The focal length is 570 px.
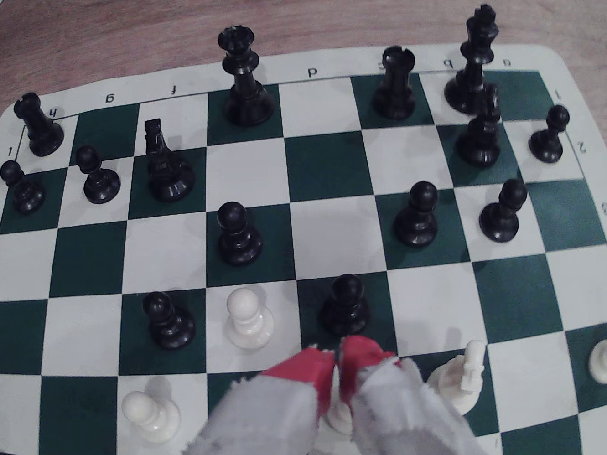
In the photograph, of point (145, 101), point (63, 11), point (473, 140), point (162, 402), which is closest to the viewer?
point (162, 402)

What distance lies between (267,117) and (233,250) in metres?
0.078

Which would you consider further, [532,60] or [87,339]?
[532,60]

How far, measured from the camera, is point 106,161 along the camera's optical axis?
0.269 meters

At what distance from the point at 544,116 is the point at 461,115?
4.9cm

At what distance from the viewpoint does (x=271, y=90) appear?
287 mm

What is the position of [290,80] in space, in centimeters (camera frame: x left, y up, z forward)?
(0.6, 7.8, 28.9)

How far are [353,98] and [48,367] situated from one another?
7.74 inches

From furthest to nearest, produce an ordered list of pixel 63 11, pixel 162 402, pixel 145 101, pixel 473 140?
pixel 63 11, pixel 145 101, pixel 473 140, pixel 162 402

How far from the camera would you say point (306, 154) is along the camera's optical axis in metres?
0.264

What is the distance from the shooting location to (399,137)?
10.50 inches

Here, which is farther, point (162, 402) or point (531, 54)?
point (531, 54)

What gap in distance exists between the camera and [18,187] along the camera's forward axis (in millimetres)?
250

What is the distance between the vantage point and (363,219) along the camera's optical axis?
0.805 feet

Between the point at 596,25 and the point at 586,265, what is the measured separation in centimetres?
19.5

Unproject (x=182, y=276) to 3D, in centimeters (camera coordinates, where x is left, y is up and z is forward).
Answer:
(5.1, -2.1, 23.5)

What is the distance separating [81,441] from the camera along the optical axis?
19.9cm

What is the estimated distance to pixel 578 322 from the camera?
21.6 centimetres

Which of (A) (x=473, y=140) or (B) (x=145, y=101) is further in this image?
(B) (x=145, y=101)

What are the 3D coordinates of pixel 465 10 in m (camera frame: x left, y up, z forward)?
(-0.103, 0.138, 0.318)

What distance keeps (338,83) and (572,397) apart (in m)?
0.194

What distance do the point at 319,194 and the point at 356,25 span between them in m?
0.123

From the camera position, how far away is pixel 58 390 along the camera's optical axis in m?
0.210
